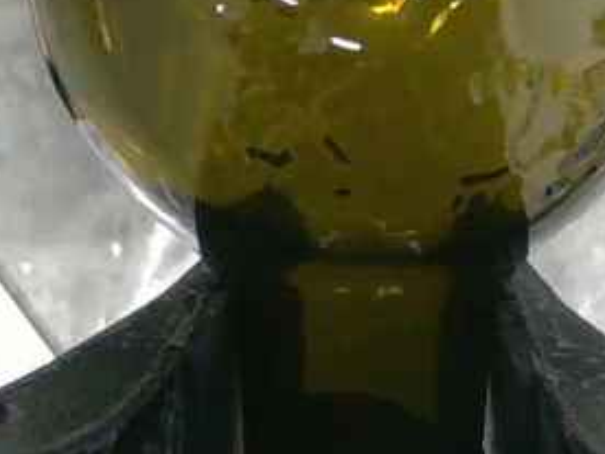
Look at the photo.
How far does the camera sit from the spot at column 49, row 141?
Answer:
25 cm.
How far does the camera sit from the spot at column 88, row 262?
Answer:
26 cm.
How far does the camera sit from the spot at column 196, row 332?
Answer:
10 cm.
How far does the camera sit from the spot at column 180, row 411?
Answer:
9 cm.
